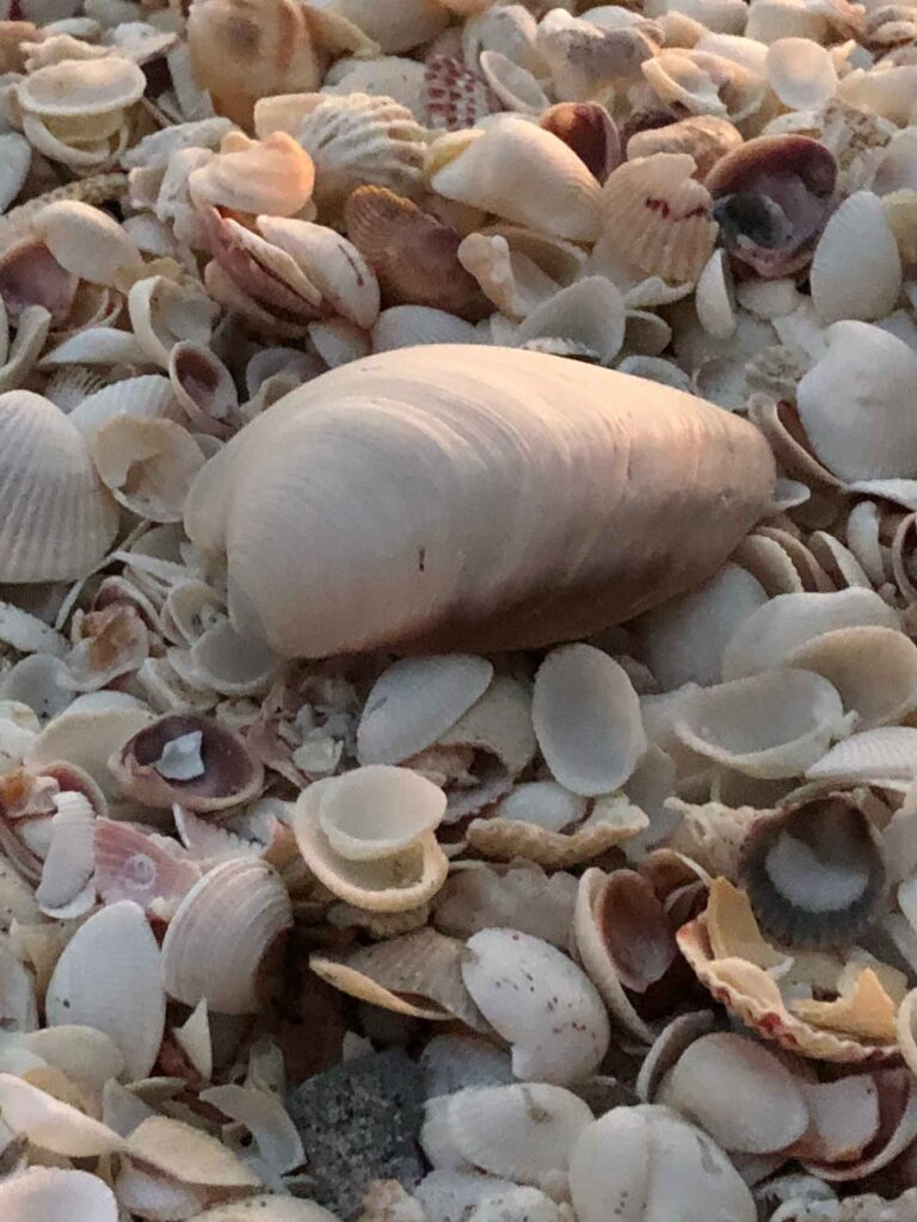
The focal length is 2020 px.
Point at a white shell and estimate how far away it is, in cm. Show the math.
Pixel: (114, 983)
Edge pixels: (98, 912), (135, 1078)
Apparent span = √((135 - 98)² + (1078 - 912)²) = 170 px
Physical span ≈ 1.8 cm
Depth = focal length · physical span / apparent span = 2020 · 1.8 / 170 = 21.4 cm
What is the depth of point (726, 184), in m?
0.280
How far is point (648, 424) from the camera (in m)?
0.245
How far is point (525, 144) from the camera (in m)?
0.276
